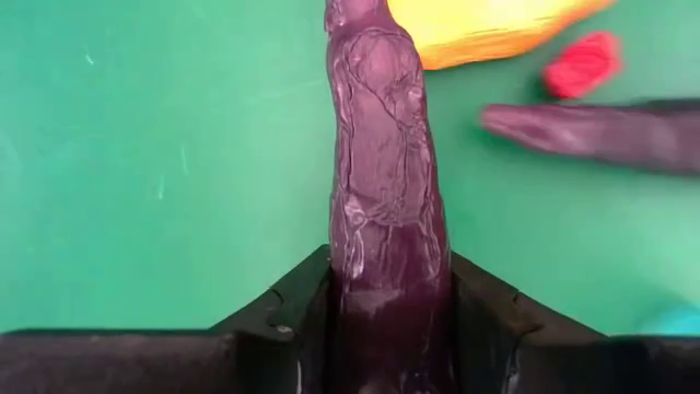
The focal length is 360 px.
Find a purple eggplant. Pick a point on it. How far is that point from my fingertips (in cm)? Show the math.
Where the fingertips would meet: at (386, 263), depth ≈ 11.0 cm
Purple eggplant: at (385, 164), depth ≈ 8.2 cm
Forward = object depth - fingertip depth = 8.2 - 11.0 = -2.8 cm
Right of the fingertips ≈ -0.3 cm
Down from the fingertips ≈ -2.7 cm
Distance = sqrt(forward^2 + right^2 + down^2) = sqrt((-2.8)^2 + (-0.3)^2 + (-2.7)^2) = 3.9 cm
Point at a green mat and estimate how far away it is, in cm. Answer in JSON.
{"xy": [164, 142], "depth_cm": 19.4}
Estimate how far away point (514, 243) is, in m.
0.186
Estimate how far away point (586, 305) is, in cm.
18.6
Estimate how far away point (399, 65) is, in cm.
8.6
